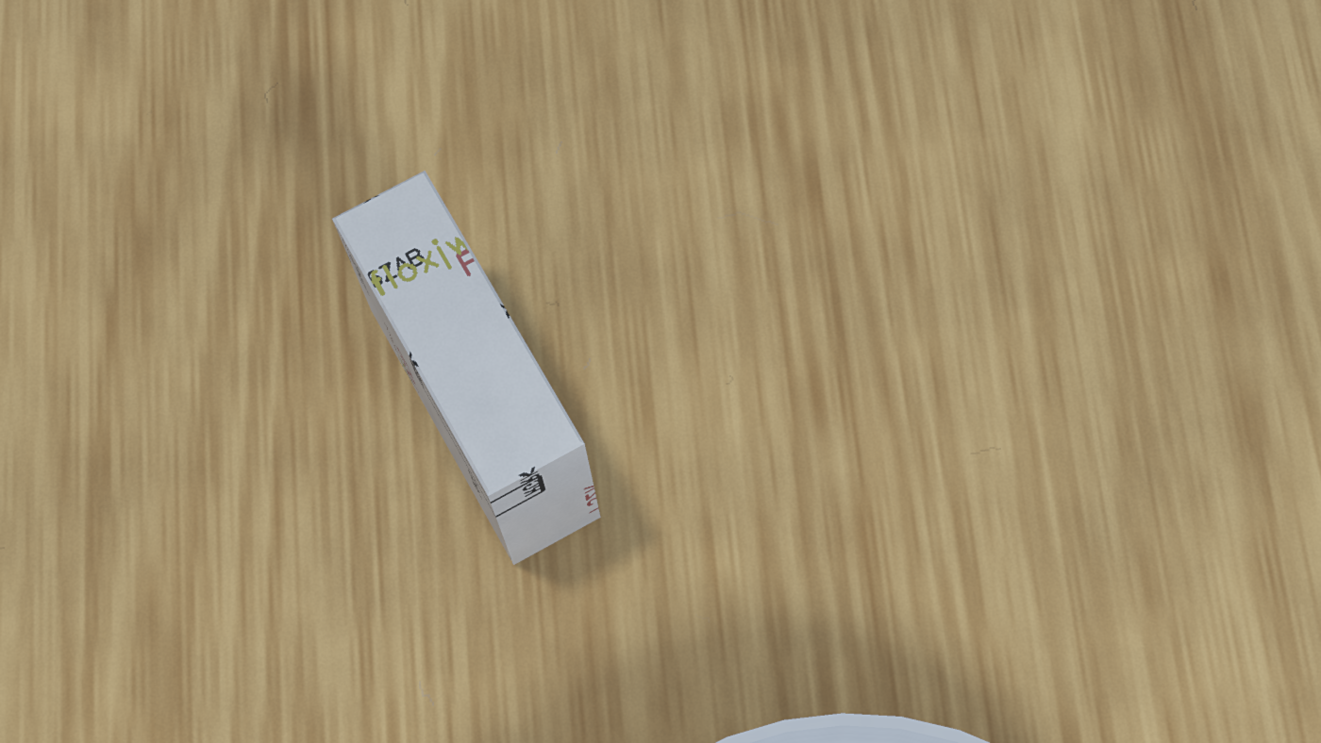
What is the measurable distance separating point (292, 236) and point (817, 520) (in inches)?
6.91

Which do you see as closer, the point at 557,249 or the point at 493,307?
the point at 493,307

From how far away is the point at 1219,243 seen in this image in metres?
0.643

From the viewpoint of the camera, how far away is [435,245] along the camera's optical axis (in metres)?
0.579

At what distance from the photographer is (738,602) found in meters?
0.612

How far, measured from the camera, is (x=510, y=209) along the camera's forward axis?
655 millimetres

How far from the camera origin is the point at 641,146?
0.661 metres

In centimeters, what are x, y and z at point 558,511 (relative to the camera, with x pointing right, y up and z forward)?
(-2.7, -3.7, 59.6)

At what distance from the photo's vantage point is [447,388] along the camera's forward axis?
566 mm

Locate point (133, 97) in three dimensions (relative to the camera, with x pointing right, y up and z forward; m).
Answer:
(-0.159, 0.083, 0.673)

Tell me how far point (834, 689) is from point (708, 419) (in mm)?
85

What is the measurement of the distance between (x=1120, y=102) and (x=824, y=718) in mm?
220

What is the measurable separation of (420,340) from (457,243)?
0.028 metres

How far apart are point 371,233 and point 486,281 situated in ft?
0.110

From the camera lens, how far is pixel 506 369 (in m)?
0.567

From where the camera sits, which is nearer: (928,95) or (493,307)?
(493,307)

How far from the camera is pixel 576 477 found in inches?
22.81

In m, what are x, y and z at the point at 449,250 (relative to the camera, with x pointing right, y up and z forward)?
(-0.055, 0.031, 0.579)

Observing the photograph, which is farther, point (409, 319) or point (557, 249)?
point (557, 249)

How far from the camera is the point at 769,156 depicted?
658 millimetres

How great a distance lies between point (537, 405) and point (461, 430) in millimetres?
20
